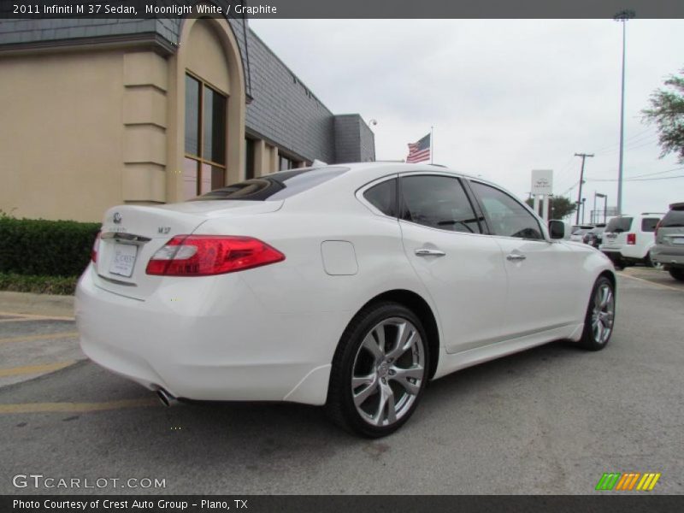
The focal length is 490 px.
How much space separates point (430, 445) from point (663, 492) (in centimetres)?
112

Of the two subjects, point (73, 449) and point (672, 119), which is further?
point (672, 119)

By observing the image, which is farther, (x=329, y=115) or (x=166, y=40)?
(x=329, y=115)

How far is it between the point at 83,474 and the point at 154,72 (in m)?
6.71

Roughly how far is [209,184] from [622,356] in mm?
8069

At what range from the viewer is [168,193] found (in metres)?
8.13

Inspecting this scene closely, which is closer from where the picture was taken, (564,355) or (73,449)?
(73,449)

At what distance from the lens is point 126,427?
298 cm

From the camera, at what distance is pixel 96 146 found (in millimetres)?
7859

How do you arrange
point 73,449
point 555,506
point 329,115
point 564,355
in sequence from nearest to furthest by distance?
point 555,506, point 73,449, point 564,355, point 329,115

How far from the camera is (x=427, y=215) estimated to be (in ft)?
10.8

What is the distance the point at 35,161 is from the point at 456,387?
7788 mm

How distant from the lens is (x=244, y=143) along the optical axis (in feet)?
35.5

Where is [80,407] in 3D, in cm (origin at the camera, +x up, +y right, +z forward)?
(-101, -175, 329)

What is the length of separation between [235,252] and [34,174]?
296 inches

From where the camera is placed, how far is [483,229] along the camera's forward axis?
3643mm

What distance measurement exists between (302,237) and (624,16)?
41.0 metres

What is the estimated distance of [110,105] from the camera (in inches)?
306

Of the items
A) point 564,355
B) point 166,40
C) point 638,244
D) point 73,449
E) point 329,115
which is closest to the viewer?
point 73,449

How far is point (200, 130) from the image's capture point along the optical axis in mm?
9484

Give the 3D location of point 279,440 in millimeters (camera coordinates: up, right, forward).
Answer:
(-1052, -359, 2811)

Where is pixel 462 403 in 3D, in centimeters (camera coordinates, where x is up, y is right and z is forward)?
(-102, 83, 339)

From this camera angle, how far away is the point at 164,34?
7.53 meters
